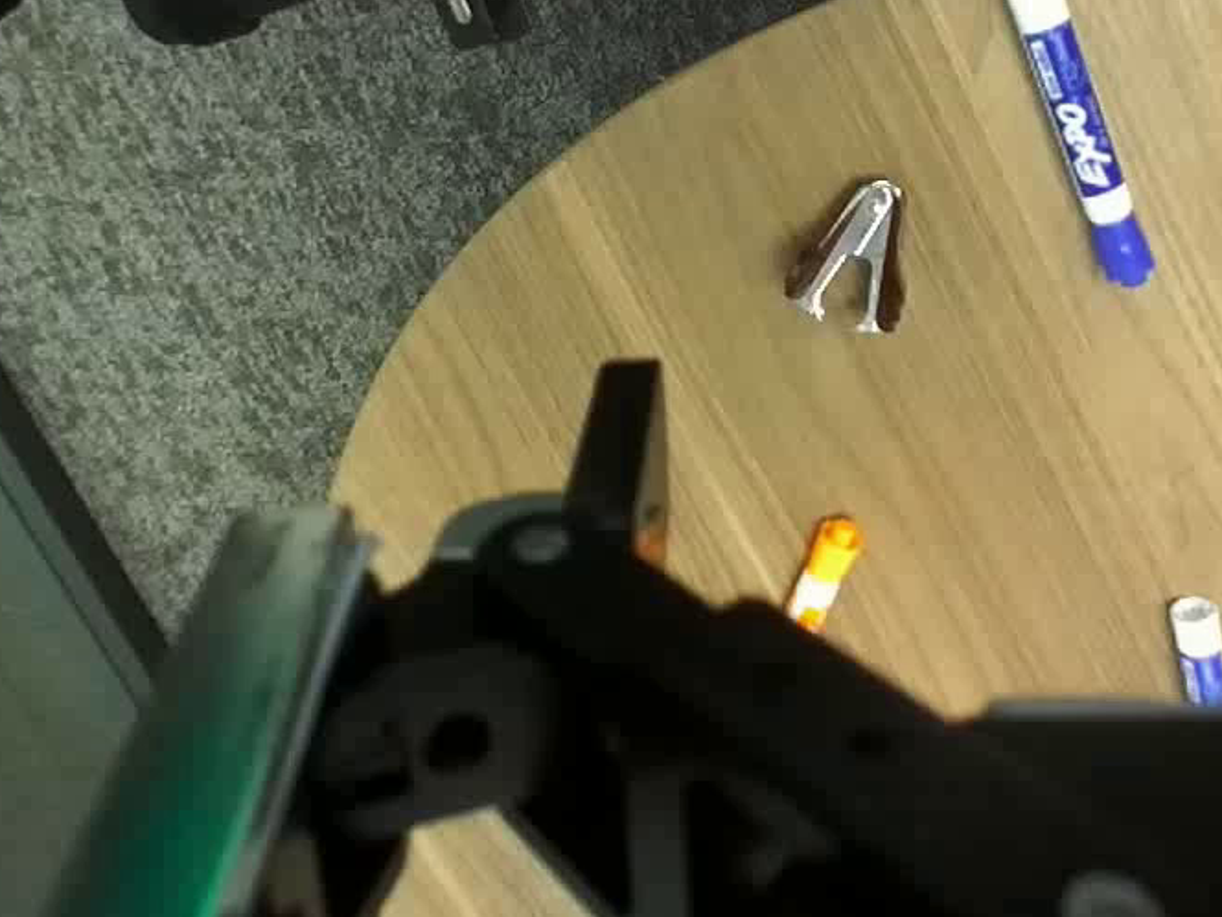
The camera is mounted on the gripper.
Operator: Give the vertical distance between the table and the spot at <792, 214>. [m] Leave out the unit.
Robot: 0.00
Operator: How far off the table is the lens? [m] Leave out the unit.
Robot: 0.49
